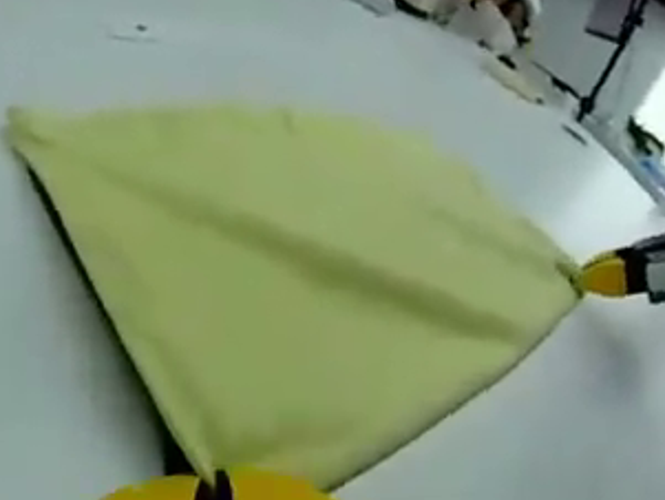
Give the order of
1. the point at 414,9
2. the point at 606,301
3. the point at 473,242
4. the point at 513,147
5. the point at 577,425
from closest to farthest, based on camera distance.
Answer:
the point at 577,425
the point at 473,242
the point at 606,301
the point at 513,147
the point at 414,9

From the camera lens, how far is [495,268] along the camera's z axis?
0.974ft

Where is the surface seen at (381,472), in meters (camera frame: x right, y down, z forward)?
(0.021, 0.080, 0.158)

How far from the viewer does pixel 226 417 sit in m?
0.131

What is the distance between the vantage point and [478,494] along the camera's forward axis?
0.174 m

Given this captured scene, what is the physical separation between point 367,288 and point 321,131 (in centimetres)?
15.0

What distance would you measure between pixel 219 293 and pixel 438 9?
1.636 meters

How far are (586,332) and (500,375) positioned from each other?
155 millimetres

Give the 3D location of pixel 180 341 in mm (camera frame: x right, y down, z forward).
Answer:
(-48, 30, 142)

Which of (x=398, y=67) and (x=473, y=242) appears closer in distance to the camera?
(x=473, y=242)

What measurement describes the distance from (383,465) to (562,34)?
204.54 inches

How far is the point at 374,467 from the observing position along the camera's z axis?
6.22 inches

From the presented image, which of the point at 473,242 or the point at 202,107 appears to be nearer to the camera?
the point at 202,107

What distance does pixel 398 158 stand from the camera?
34.9cm

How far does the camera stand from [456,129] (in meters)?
0.537

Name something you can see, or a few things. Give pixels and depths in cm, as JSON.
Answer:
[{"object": "yellow garment", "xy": [303, 297], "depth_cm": 18.5}]

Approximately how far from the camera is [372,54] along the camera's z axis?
63.0 centimetres

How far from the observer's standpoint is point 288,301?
17.9cm
